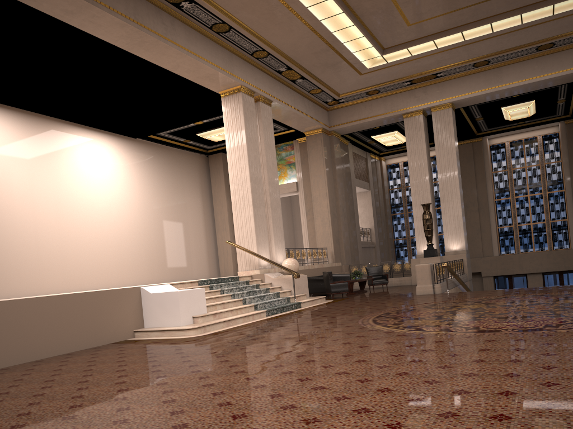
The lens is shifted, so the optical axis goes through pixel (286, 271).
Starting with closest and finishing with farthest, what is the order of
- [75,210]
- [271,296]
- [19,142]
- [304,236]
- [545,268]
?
1. [271,296]
2. [19,142]
3. [75,210]
4. [304,236]
5. [545,268]

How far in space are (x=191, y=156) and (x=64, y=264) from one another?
8013mm

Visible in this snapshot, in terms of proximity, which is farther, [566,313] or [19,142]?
[19,142]

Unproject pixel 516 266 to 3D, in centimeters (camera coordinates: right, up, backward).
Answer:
(1053, 22, -2259)

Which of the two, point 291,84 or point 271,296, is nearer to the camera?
point 271,296

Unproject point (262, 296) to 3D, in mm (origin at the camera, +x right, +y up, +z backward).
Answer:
(-601, -641, -12179)

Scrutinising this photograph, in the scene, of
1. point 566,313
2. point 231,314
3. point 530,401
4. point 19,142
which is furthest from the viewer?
point 19,142

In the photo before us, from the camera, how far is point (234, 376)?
4928 mm

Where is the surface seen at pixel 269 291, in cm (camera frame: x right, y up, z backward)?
(-45, -56, -1311)

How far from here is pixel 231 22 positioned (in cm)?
1214

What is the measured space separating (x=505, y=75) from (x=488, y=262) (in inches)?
366

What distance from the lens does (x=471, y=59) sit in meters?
16.2

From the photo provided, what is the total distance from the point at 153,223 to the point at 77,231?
11.4 feet

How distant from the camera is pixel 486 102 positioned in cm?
1787

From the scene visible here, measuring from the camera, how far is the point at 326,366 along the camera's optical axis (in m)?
4.97

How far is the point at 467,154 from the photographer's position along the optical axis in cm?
2364

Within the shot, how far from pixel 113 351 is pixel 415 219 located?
13316mm

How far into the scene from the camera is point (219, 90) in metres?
14.2

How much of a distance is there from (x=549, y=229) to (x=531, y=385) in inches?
865

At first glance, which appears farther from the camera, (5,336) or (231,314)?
(231,314)

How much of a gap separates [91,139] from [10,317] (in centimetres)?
1057

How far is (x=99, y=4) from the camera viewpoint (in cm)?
944

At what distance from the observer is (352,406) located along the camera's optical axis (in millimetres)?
3471
